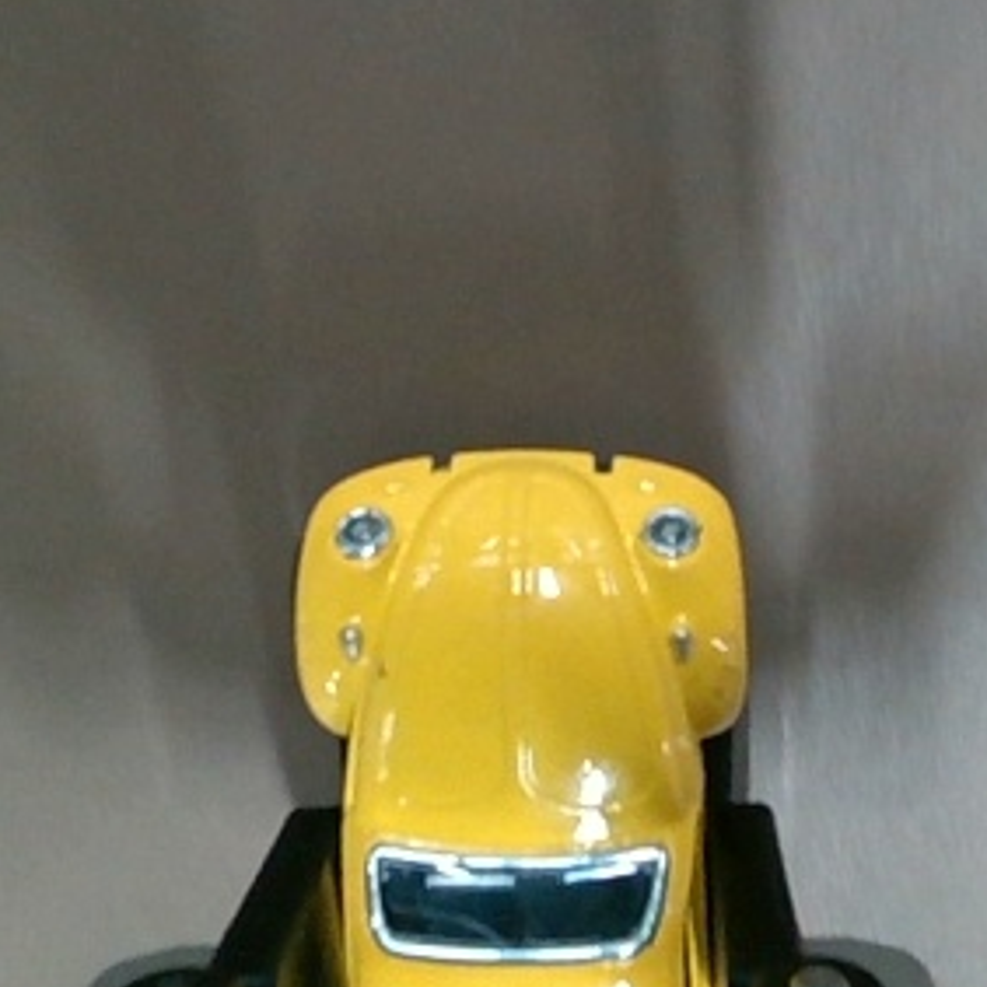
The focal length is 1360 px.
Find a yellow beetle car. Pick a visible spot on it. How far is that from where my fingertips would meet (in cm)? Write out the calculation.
Where the fingertips would meet: at (531, 869), depth ≈ 16.4 cm
Yellow beetle car: at (516, 617), depth ≈ 12.5 cm
Ahead = object depth - fingertip depth = 12.5 - 16.4 = -3.9 cm
Right of the fingertips ≈ 0.1 cm
Down from the fingertips ≈ -3.7 cm
Total distance = √(ahead² + right² + down²) = √((-3.9)² + 0.1² + (-3.7)²) = 5.4 cm
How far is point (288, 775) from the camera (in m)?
0.163
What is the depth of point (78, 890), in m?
0.168
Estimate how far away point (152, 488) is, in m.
0.151
